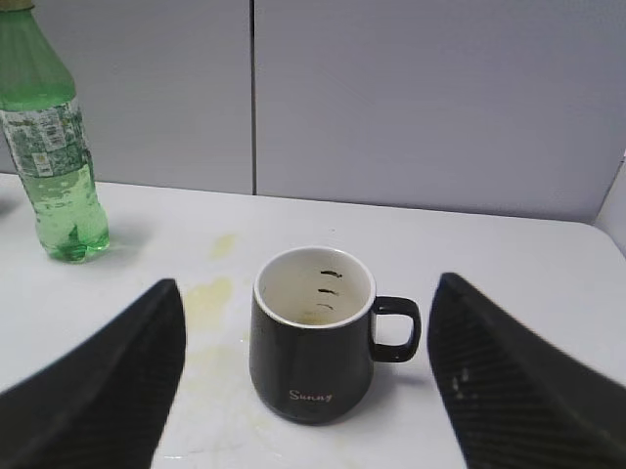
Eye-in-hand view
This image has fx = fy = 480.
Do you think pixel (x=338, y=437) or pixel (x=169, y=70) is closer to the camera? pixel (x=338, y=437)
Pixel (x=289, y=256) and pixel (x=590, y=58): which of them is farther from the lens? pixel (x=590, y=58)
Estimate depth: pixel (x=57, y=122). 37.8 centimeters
